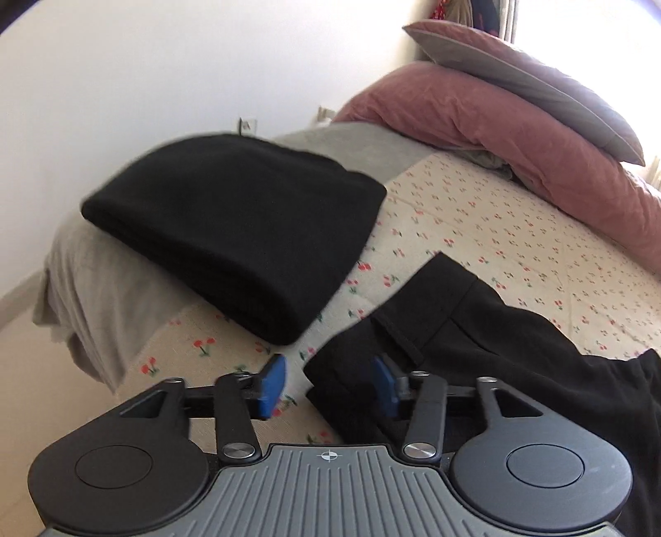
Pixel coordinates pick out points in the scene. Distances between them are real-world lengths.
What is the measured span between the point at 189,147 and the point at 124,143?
0.708m

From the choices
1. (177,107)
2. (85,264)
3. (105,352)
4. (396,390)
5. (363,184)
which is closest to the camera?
(396,390)

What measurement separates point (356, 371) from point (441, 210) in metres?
0.312

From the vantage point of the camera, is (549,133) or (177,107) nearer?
(549,133)

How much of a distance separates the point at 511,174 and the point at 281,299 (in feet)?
2.172

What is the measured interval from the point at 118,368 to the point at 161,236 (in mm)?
92

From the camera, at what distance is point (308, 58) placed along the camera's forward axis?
1.072 meters

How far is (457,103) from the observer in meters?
0.534

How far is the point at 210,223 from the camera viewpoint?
0.195 m

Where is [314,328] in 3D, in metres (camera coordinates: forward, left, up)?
(0.215, 0.013, -0.030)

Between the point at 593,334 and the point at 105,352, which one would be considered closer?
the point at 105,352

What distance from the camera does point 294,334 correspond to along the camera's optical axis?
0.611 feet

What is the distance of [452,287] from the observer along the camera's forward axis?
0.724 ft

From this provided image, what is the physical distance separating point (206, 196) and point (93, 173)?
2.581 feet

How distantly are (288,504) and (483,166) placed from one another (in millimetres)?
733

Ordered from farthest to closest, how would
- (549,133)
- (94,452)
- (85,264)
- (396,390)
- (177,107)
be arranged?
1. (177,107)
2. (549,133)
3. (85,264)
4. (396,390)
5. (94,452)

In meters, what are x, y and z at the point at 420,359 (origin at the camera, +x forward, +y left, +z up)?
(0.168, -0.051, -0.042)

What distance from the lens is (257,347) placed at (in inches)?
7.52

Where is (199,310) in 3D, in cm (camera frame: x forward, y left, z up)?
(20.0, 9.3, -1.7)

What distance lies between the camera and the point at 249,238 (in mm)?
202

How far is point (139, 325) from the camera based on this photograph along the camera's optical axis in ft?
0.589

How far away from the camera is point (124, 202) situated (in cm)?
18.0

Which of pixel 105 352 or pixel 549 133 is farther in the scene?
pixel 549 133
